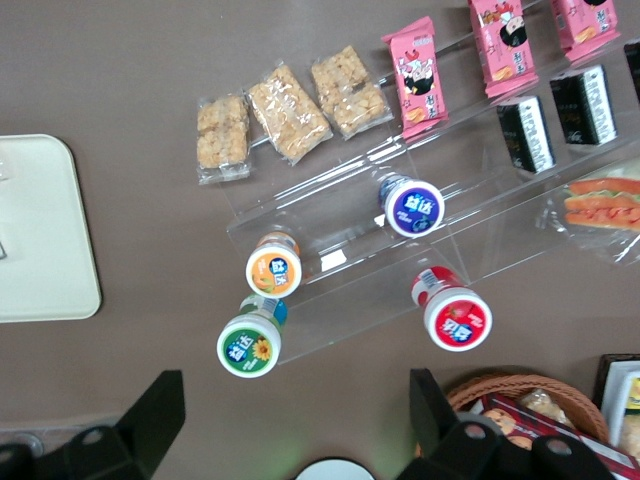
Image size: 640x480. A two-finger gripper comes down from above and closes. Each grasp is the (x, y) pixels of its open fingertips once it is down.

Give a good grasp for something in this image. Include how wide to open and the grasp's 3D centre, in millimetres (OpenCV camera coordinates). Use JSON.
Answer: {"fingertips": [[218, 305], [298, 339]], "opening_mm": 82, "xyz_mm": [-62, 77, 363]}

